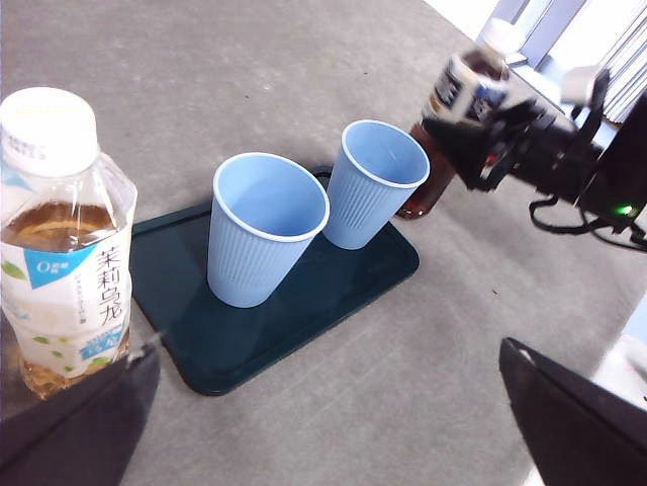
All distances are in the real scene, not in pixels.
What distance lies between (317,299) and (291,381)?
7.8 centimetres

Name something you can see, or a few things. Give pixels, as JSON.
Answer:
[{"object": "cups", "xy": [265, 228]}, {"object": "bottle", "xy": [418, 193]}]

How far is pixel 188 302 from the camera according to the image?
1.189 feet

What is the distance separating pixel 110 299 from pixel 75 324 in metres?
0.020

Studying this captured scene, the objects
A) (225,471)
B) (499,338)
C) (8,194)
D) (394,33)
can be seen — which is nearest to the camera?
(8,194)

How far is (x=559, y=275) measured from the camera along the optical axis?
553mm

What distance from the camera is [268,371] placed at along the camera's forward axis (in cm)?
35.5

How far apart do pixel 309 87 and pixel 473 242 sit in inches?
11.50

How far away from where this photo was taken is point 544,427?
100mm

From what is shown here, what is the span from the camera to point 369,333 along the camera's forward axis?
1.338ft

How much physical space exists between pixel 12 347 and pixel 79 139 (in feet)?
0.700

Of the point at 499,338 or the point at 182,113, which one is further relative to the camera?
the point at 182,113

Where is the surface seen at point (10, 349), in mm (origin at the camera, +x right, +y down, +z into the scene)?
(-211, 70, 303)

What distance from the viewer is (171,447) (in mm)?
302

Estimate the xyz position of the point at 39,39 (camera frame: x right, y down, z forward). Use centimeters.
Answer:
(-30.6, -21.5, 48.3)

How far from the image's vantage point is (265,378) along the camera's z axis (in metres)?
0.351

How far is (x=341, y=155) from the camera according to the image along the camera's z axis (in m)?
0.385

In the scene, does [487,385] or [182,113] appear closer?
[487,385]
